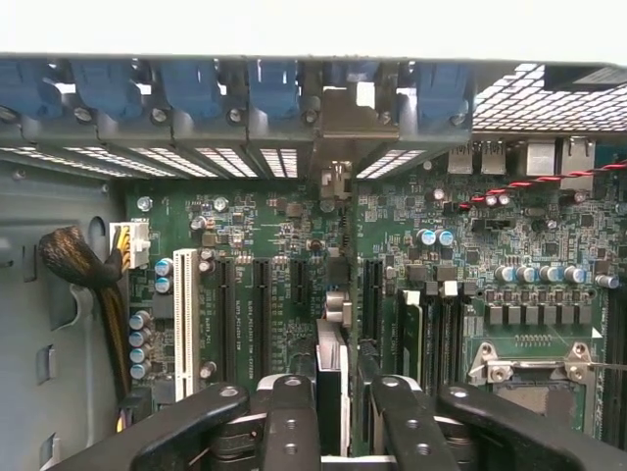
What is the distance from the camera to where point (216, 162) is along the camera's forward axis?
150 mm

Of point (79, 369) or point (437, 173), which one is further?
point (437, 173)

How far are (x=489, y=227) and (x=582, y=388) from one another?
4.55 inches

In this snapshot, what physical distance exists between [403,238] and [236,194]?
0.315 feet

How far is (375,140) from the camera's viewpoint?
0.108m

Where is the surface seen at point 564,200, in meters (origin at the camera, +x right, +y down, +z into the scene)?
(0.143, -0.022, 0.216)

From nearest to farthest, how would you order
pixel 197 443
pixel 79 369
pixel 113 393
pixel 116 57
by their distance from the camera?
pixel 116 57
pixel 197 443
pixel 79 369
pixel 113 393

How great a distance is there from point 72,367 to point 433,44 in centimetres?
19.4

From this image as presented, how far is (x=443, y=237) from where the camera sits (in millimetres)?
211

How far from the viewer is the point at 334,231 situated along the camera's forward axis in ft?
0.709

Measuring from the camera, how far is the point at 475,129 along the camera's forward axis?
18.1 cm

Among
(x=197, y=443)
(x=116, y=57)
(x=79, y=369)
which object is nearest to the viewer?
(x=116, y=57)

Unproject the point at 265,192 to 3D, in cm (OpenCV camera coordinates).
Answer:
(-2.6, -2.6, 21.4)

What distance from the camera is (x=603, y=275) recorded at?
0.725 feet

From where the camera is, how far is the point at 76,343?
0.179m

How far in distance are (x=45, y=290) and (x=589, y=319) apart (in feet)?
0.898

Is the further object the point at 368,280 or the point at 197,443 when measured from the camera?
the point at 368,280

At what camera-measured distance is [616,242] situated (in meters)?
0.221

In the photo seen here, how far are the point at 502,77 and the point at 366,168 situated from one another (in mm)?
65

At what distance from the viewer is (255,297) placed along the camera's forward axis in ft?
0.694

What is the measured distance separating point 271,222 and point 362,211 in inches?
2.01

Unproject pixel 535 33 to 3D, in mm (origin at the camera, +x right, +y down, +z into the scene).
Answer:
(38, -35, 65)

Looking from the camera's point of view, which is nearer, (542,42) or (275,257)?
(542,42)
